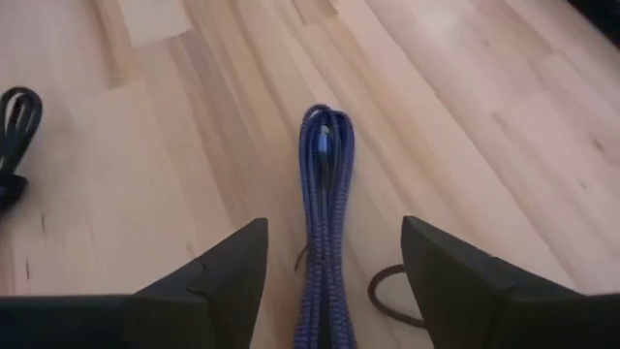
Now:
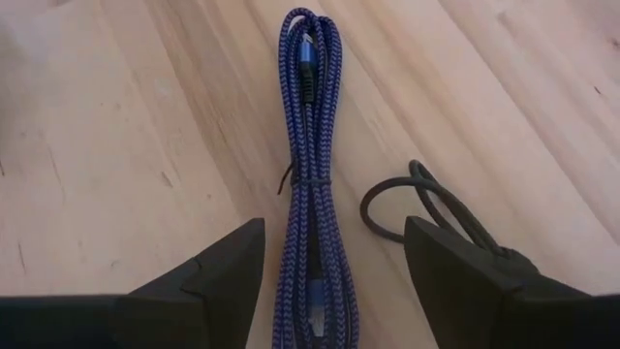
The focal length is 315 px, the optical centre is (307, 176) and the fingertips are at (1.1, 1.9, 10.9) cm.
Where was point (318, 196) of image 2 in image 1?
[330, 276]
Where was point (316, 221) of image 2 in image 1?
[329, 302]
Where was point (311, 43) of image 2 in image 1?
[328, 133]
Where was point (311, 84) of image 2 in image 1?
[327, 172]
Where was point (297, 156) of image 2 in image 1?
[313, 236]
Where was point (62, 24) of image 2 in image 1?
[114, 104]
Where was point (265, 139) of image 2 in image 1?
[285, 220]
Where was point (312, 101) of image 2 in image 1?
[327, 186]
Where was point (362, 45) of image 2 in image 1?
[375, 139]
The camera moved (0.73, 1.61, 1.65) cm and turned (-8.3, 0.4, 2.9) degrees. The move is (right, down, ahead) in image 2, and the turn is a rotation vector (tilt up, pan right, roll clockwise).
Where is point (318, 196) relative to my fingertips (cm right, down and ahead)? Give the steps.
Same point in image 1: (330, 276)
Lens distortion: small
Corrected for the turn = (330, 276) rotated by (8.3, -0.4, -2.9) degrees = (331, 226)
Disparity in y = 226 - 196 = 30 px
Pixels from centre = 226 - 176 = 50 px
Depth = (focal length × move down - pixels from centre × move ahead) / disparity = (315 × 1.61 - 50 × 1.65) / 30 = (507.15 - 82.5) / 30 = 424.65 / 30 = 14.2 cm
Right of the camera = (x - centre x) × depth / focal length = (318 - 307) × 14.2 / 315 = 0.5 cm
Down from the camera = (y - centre y) × depth / focal length = (196 - 176) × 14.2 / 315 = 0.9 cm
Offset = (right, down, depth) - fingertips = (0.5, 0.9, 14.2) - (1.1, 1.9, 10.9) = (-0.6, -1.0, 3.3) cm
If I closed now, would that point be between the fingertips? no
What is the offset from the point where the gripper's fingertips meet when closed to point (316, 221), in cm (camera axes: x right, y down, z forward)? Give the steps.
Same point in image 1: (329, 302)
Lens distortion: small
Corrected for the turn = (329, 302) rotated by (8.3, -0.4, -2.9) degrees = (331, 250)
Disparity in y = 250 - 221 = 29 px
Pixels from centre = 250 - 176 = 74 px
Depth = (focal length × move down - pixels from centre × move ahead) / disparity = (315 × 1.61 - 74 × 1.65) / 29 = (507.15 - 122.1) / 29 = 385.05 / 29 = 13.3 cm
Right of the camera = (x - centre x) × depth / focal length = (316 - 307) × 13.3 / 315 = 0.4 cm
Down from the camera = (y - centre y) × depth / focal length = (221 - 176) × 13.3 / 315 = 1.9 cm
Offset = (right, down, depth) - fingertips = (0.4, 1.9, 13.3) - (1.1, 1.9, 10.9) = (-0.7, 0.0, 2.4) cm
If I closed now, would that point be between the fingertips? no
